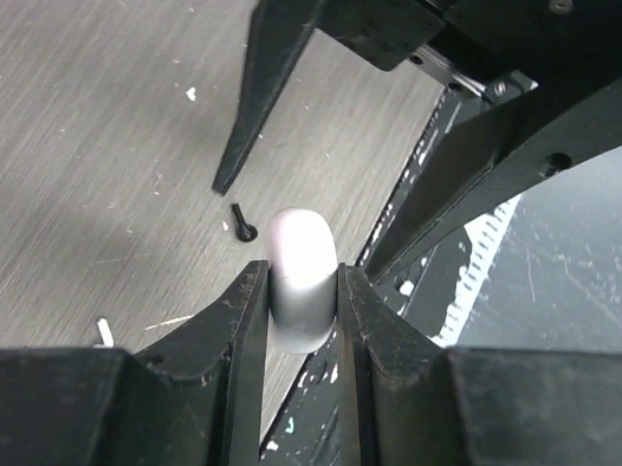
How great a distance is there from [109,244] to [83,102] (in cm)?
10.5

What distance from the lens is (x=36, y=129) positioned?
0.317m

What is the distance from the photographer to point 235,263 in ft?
1.211

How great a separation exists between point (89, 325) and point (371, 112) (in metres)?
0.289

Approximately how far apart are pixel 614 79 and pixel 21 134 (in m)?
0.343

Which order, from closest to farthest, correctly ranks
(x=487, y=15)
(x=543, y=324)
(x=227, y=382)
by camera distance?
(x=227, y=382) → (x=487, y=15) → (x=543, y=324)

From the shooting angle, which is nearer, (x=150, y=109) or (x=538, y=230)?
(x=150, y=109)

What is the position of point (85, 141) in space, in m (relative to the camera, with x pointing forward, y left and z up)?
(0.329, 0.163, 0.066)

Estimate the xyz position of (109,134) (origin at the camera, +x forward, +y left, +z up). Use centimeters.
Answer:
(33.5, 14.8, 7.3)

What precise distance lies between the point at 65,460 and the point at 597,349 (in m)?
0.593

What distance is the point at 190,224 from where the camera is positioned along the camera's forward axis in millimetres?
356

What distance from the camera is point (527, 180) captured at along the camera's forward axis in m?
0.144

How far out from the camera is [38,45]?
0.318 metres

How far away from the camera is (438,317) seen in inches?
17.18

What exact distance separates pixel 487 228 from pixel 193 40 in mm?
322

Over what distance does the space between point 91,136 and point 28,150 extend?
42 mm

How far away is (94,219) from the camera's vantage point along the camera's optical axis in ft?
1.086

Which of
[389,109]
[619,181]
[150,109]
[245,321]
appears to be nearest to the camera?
[245,321]

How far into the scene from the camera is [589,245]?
510 mm

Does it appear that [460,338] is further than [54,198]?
Yes

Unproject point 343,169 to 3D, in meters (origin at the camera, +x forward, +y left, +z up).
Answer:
(0.405, -0.028, 0.055)

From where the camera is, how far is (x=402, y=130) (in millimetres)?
428

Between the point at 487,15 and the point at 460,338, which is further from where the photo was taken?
the point at 460,338
